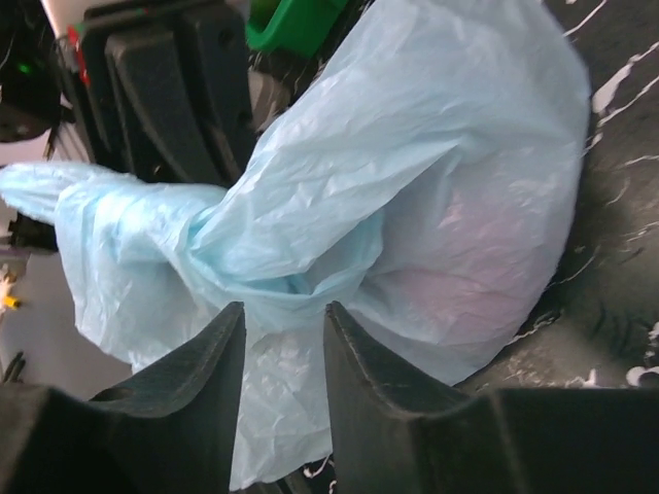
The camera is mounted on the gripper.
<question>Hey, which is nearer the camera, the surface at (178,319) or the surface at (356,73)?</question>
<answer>the surface at (356,73)</answer>
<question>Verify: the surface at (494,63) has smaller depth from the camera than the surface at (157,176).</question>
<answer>yes</answer>
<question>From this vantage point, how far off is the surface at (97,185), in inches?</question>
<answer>6.7 inches</answer>
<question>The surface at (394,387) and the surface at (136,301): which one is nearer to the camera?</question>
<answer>the surface at (394,387)</answer>
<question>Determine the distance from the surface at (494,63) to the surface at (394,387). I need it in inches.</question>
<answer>5.3 inches</answer>
